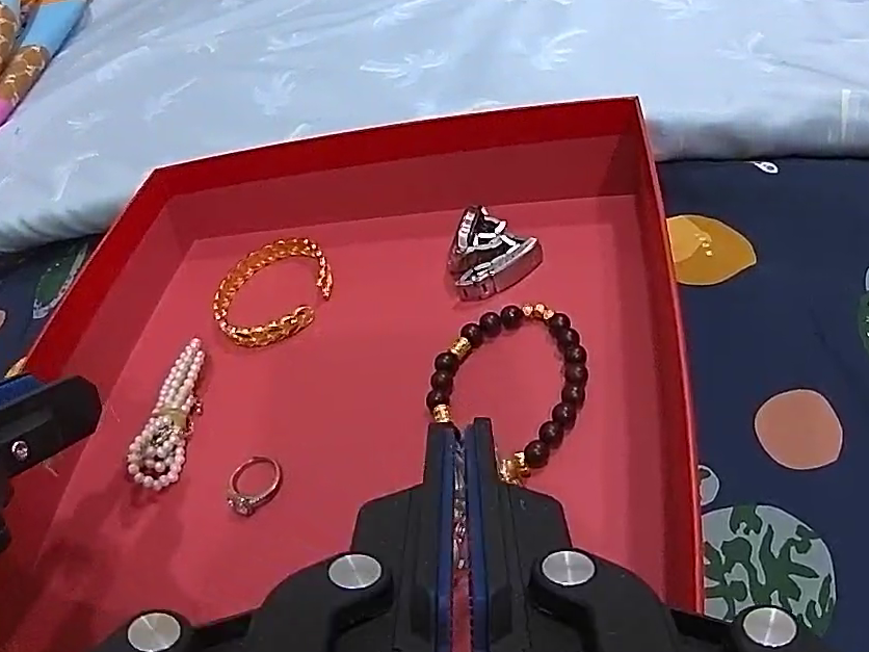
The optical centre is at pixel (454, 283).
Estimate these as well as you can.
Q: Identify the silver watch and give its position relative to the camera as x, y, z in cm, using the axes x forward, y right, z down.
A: (25.6, 1.2, -1.3)
